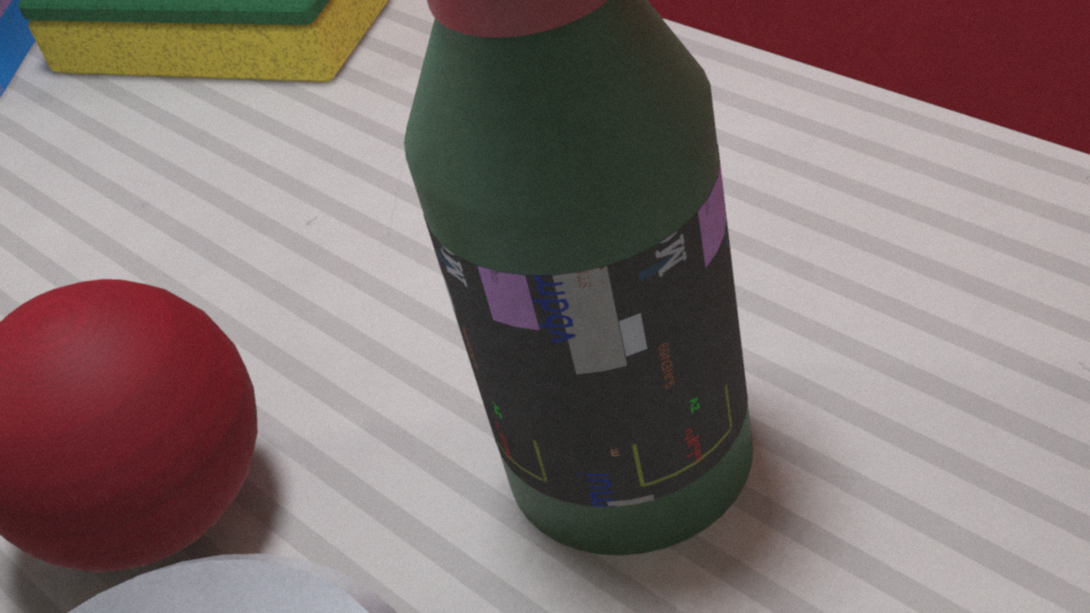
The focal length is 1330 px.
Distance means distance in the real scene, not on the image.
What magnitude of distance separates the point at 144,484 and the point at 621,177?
10.7cm

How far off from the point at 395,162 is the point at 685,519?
0.150 metres

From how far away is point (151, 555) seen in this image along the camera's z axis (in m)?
0.250

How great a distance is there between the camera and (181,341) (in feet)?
0.808

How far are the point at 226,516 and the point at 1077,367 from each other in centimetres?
17.5

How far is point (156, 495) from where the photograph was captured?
0.239 meters

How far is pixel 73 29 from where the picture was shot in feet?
1.335

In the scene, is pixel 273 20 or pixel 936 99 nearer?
pixel 273 20

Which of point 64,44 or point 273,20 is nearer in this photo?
point 273,20

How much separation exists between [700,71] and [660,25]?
12 mm

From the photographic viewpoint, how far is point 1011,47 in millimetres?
474

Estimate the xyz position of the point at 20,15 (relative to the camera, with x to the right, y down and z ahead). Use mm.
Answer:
(-172, -95, 435)

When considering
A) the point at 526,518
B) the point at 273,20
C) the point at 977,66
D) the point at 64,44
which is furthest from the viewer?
the point at 977,66

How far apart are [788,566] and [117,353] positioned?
12.7 centimetres

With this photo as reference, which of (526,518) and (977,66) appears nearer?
(526,518)

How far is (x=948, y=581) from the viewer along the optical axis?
234mm

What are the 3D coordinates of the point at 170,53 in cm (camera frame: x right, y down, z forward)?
(-11.3, -7.6, 40.1)

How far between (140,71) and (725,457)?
0.250m

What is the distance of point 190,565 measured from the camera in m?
0.222

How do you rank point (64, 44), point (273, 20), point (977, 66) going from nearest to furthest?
point (273, 20), point (64, 44), point (977, 66)

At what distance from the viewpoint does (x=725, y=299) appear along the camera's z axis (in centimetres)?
22.6

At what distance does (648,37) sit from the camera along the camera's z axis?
195mm

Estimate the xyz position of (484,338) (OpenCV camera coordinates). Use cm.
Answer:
(-1.0, 0.5, 22.1)
